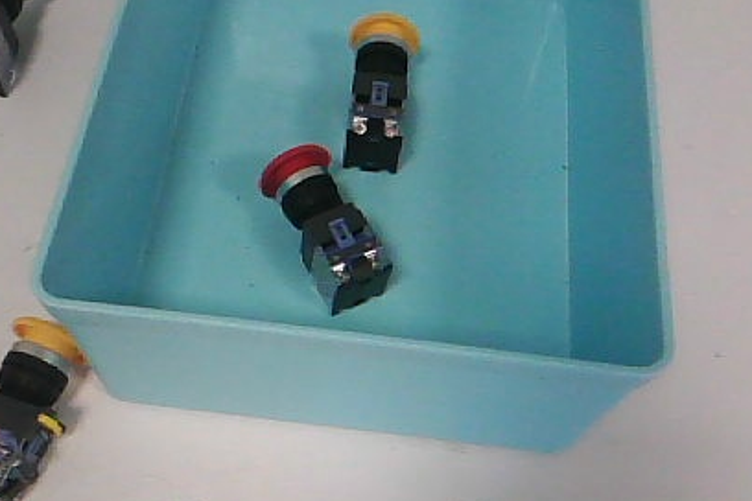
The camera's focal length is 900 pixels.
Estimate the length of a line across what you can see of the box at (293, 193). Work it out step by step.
Actual size ≈ 24.0 cm
Edge pixels: (61, 193), (657, 193)
Apparent size = 657 - 61 = 596 px
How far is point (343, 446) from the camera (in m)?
0.428
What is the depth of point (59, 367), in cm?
41.3
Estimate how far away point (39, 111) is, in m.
0.516
